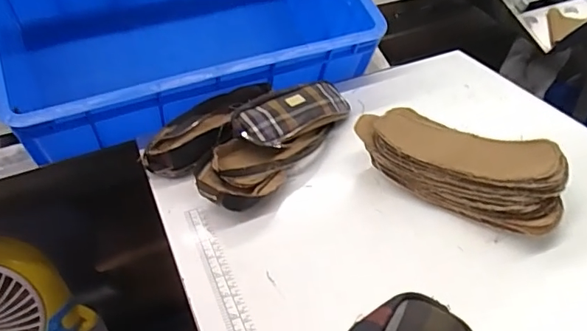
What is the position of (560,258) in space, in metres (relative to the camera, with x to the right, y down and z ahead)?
(0.256, 0.090, 0.466)

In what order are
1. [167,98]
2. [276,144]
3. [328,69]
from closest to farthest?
[276,144] < [167,98] < [328,69]

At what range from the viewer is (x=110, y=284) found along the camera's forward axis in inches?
40.58

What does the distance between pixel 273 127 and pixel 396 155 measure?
14.5 cm

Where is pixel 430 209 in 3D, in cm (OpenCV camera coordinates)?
(14.6, 4.7, 51.8)

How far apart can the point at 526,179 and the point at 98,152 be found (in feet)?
1.692

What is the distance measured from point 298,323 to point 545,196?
270 mm

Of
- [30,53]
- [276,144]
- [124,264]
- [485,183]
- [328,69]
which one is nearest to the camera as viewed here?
[485,183]

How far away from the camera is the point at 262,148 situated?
0.560 meters

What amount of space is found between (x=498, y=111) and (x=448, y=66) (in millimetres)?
120

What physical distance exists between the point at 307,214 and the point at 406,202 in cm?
10.9

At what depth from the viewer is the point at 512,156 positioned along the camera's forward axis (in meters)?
0.519

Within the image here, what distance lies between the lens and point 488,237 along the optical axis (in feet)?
1.592

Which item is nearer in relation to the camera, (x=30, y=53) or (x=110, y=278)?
(x=30, y=53)

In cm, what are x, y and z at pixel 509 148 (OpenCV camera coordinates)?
(23.6, -1.8, 53.0)

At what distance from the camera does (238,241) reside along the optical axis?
1.643 ft

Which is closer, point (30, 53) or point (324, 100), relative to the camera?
point (324, 100)

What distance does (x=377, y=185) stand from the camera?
1.814 feet

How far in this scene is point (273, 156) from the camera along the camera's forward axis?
1.823 feet

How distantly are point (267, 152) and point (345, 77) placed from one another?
247 millimetres

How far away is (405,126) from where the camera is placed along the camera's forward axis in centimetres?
56.1

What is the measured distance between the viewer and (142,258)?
0.979 m
